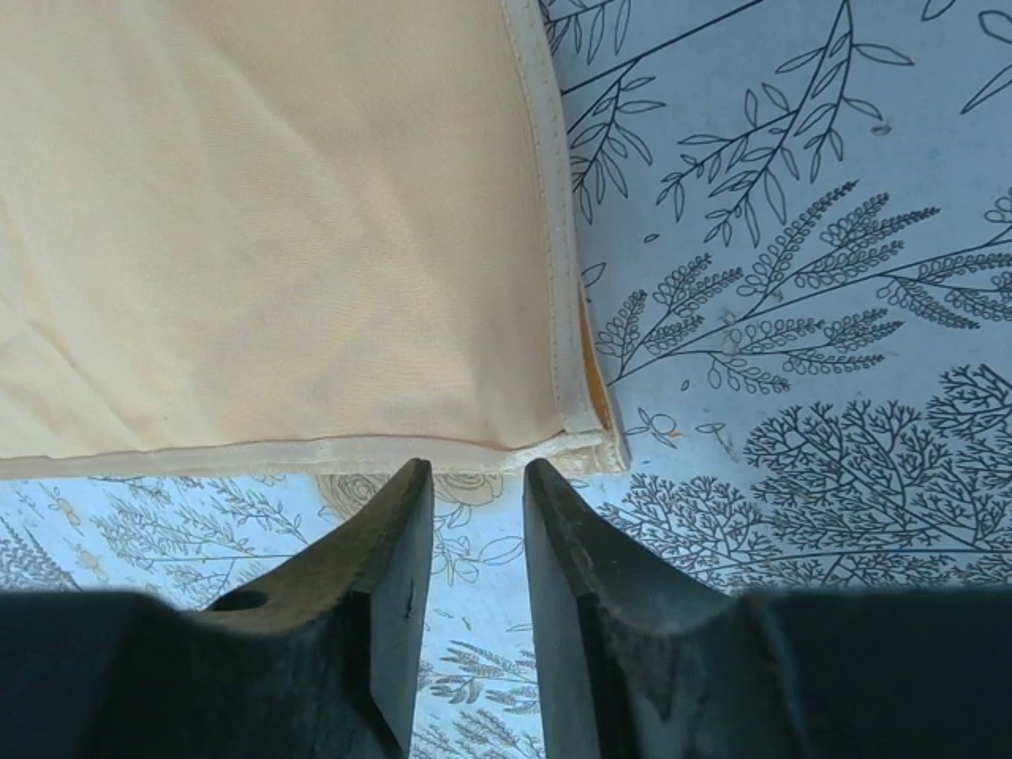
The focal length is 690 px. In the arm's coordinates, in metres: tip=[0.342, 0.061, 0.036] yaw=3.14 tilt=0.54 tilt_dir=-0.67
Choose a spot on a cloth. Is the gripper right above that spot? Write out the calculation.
Cloth: pixel (187, 237)
Going straight down, the gripper lands at: (532, 400)
Error right in the image ≈ -0.109 m
Error up in the image ≈ 0.028 m
Image right, in the arm's axes = (cos(yaw), sin(yaw)) = (cos(3.14), sin(3.14)) = (-1.000, 0.002)
Image up, in the arm's axes = (-sin(yaw), cos(yaw)) = (-0.002, -1.000)
Move = error right · image right + error up · image up = -0.109 · (-1.000, 0.002) + 0.028 · (-0.002, -1.000) = (0.109, -0.028) m
New position = tip + move = (0.342, 0.061) + (0.109, -0.028) = (0.451, 0.033) m
Length of the move = √(0.109² + (-0.028)²) = 0.113 m
Lined up (within 0.02 m)? 0.113 ≥ 0.02, so no
